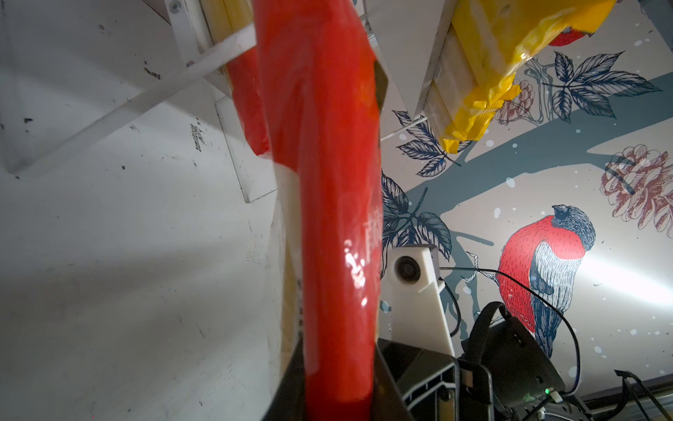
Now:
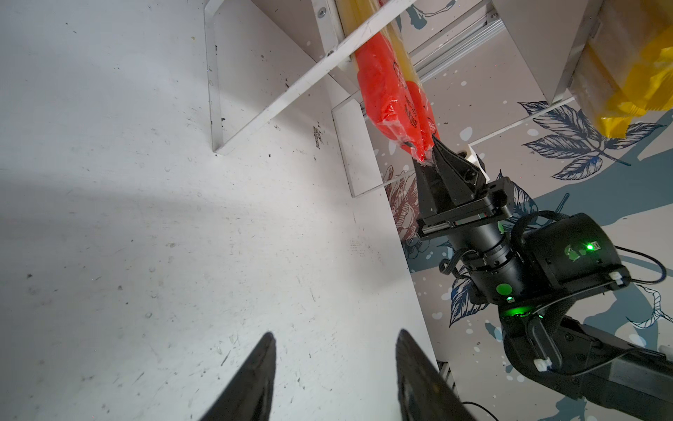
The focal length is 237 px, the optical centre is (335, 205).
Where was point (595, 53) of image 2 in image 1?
[438, 90]
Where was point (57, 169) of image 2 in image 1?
out of view
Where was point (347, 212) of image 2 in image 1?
[241, 221]
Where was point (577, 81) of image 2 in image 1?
[428, 107]
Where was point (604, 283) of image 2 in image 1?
moved
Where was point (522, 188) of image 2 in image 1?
[397, 183]
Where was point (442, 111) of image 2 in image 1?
hidden
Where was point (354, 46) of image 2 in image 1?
[221, 60]
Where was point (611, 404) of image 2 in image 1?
moved
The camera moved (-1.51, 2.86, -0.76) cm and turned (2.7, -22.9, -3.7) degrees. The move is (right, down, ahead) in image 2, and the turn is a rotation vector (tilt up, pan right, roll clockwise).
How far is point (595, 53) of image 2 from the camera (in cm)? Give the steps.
In image 1: (438, 90)
Lens distortion: small, but non-square pixels can throw off triangulation
Depth ≈ 21.8 cm
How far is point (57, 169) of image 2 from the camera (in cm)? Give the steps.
In image 1: out of view, so can't triangulate
Depth ≈ 15.0 cm
